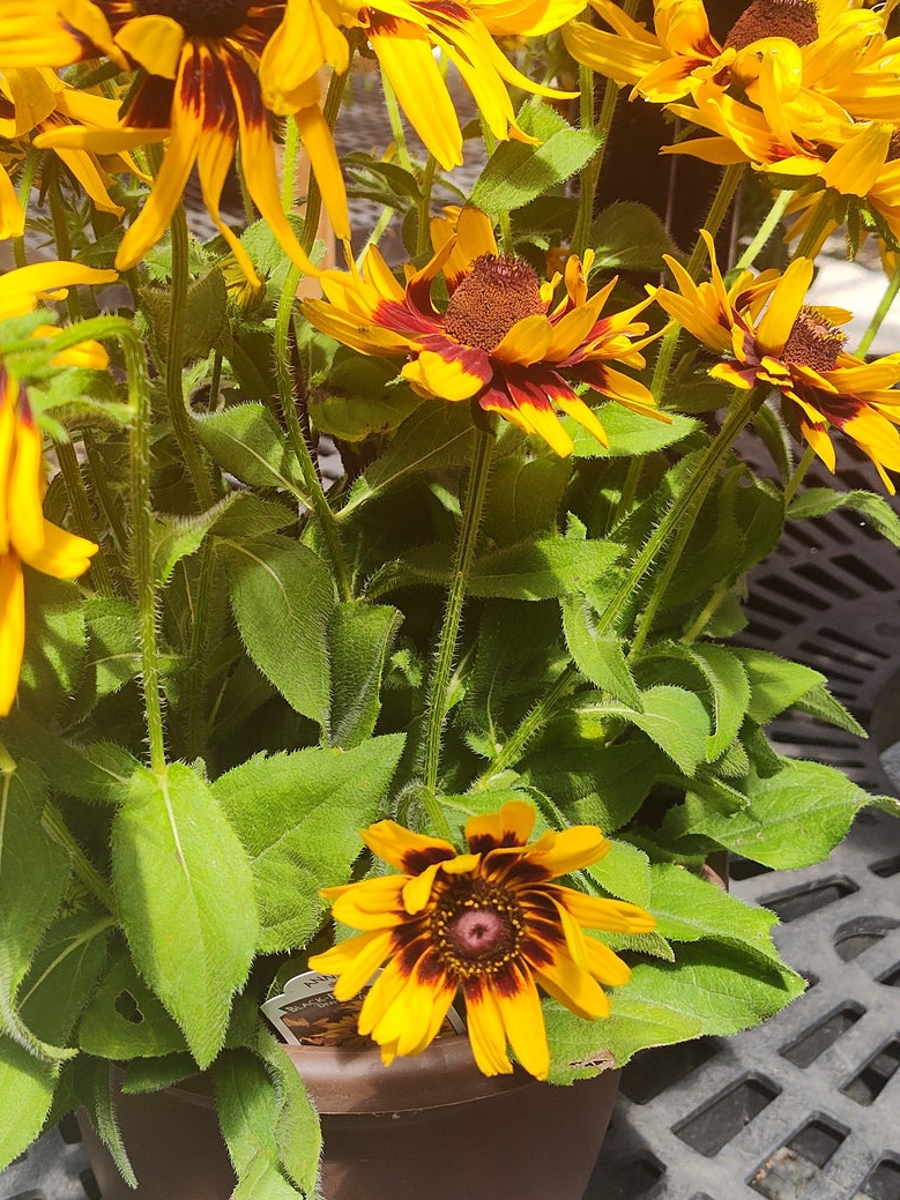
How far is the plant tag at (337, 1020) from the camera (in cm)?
60.3
